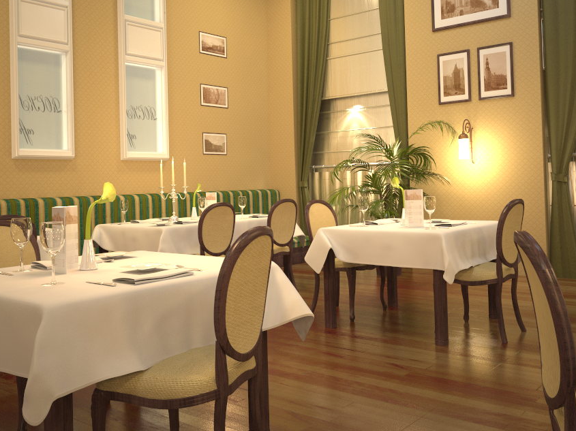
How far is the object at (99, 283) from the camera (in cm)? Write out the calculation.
Endpoints: (86, 282), (116, 284)
True span: about 10.9 cm
Span in pixels = sqrt((116 - 86)^2 + (284 - 282)^2) = 30 px
Focal length: about 600 px
Depth = focal length * true span / span in pixels = 600 * 10.9 / 30 = 218.0 cm
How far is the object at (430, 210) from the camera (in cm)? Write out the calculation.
Endpoints: (430, 195), (430, 229)
True span: about 23.8 cm
Span in pixels = 229 - 195 = 34 px
Depth = focal length * true span / span in pixels = 600 * 23.8 / 34 = 420.0 cm
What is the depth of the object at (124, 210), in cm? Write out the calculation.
Endpoints: (123, 198), (123, 223)
True span: about 24.7 cm
Span in pixels = 223 - 198 = 25 px
Depth = focal length * true span / span in pixels = 600 * 24.7 / 25 = 592.8 cm
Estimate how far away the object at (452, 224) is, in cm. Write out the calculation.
Endpoints: (433, 225), (467, 224)
True span: about 25.1 cm
Span in pixels = sqrt((467 - 433)^2 + (225 - 224)^2) = 34 px
Depth = focal length * true span / span in pixels = 600 * 25.1 / 34 = 442.9 cm
